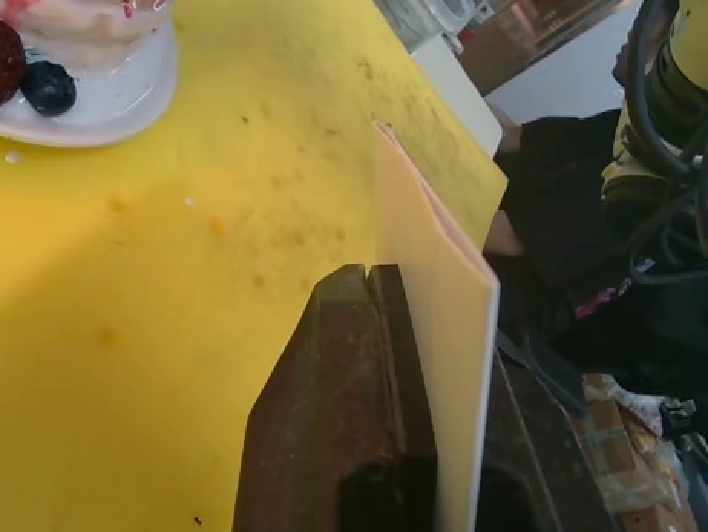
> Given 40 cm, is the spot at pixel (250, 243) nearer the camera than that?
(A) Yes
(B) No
A
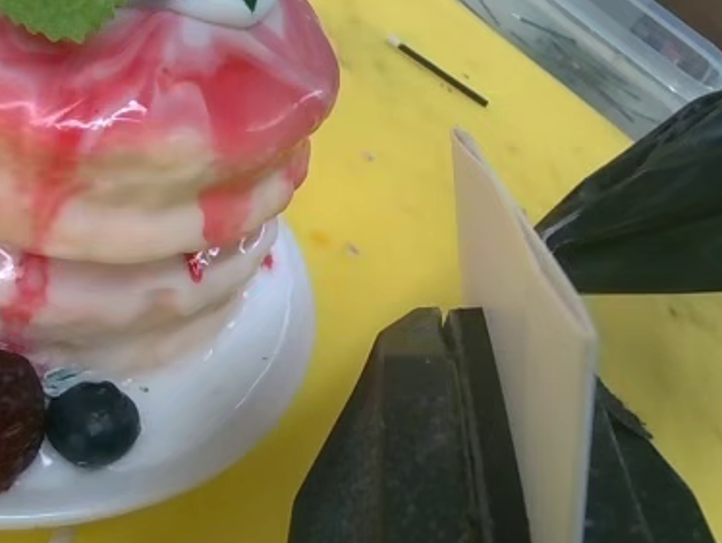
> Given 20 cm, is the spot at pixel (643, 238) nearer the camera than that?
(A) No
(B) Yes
B
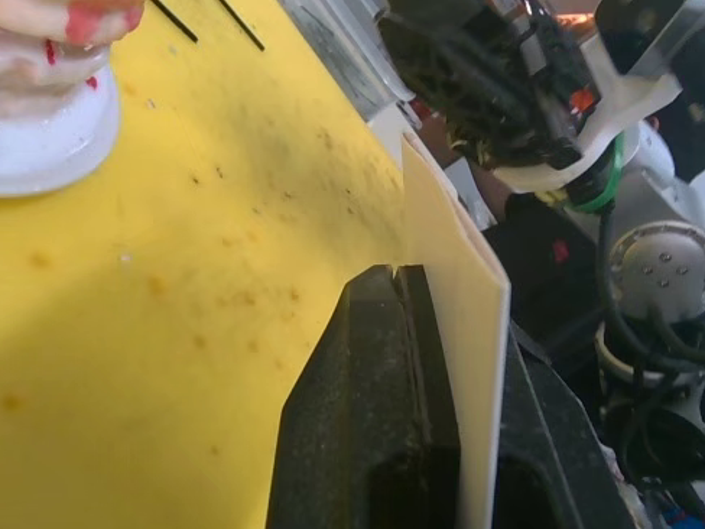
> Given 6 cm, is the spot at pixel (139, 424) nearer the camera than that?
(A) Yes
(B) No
B
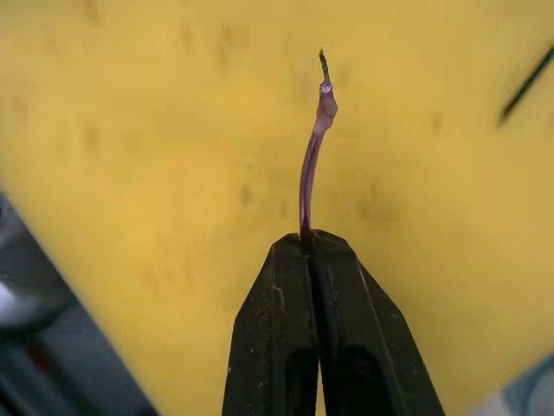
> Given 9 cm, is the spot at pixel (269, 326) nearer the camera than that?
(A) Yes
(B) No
A
